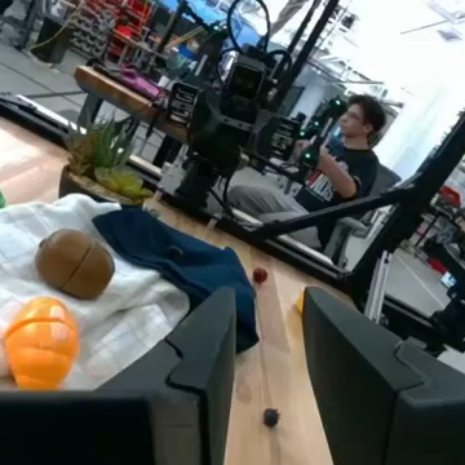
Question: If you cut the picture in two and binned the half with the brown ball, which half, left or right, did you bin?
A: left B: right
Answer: A: left

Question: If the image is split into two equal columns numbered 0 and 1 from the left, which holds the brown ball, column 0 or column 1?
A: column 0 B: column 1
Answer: A: column 0

